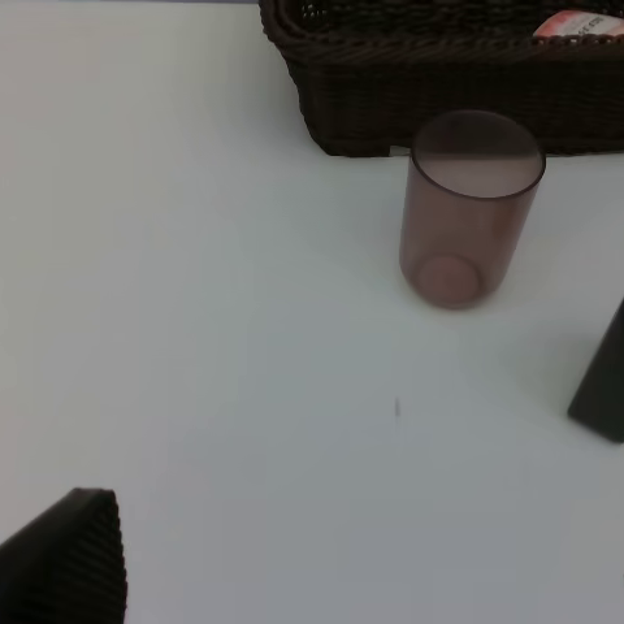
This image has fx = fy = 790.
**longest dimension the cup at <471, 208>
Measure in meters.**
Best guess, 0.111 meters.

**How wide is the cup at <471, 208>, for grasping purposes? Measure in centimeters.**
I'd estimate 6.4 centimeters.

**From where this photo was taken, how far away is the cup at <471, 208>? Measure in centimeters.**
I'd say 38.2 centimeters.

